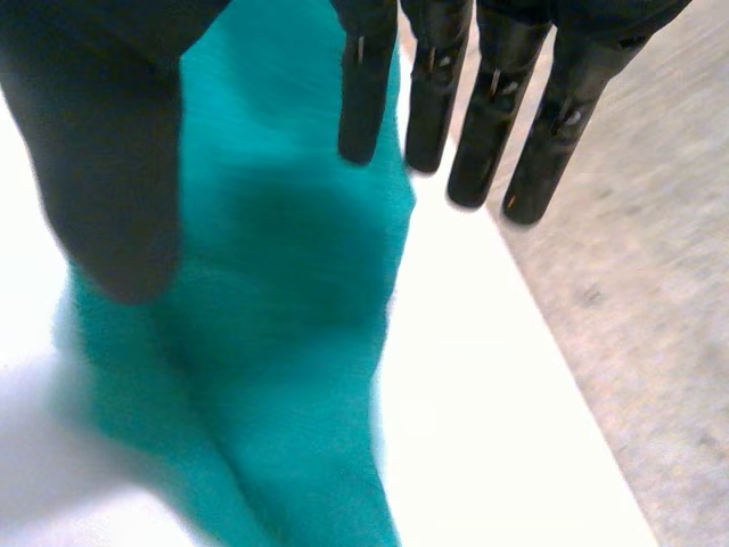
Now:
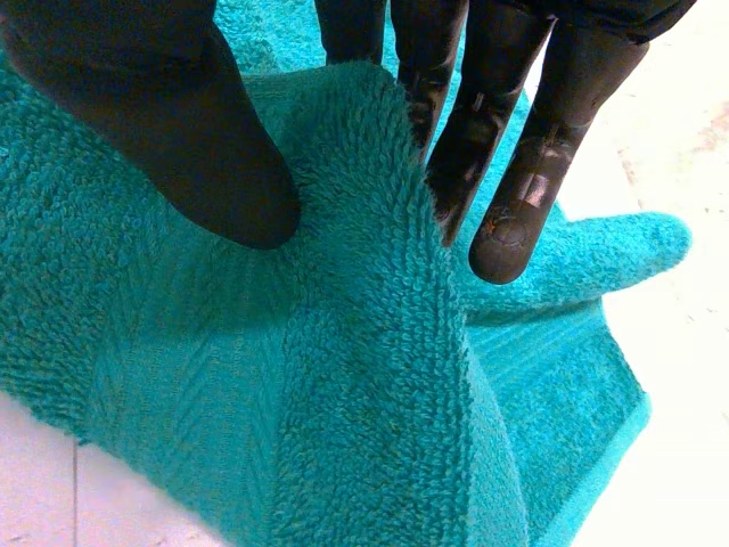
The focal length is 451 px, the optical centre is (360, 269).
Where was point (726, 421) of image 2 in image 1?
[577, 388]
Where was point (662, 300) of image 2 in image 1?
[524, 305]
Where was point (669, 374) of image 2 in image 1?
[534, 359]
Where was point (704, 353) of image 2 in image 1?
[557, 341]
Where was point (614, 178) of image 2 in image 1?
[480, 217]
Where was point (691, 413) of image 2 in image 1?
[552, 385]
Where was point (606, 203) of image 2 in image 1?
[476, 238]
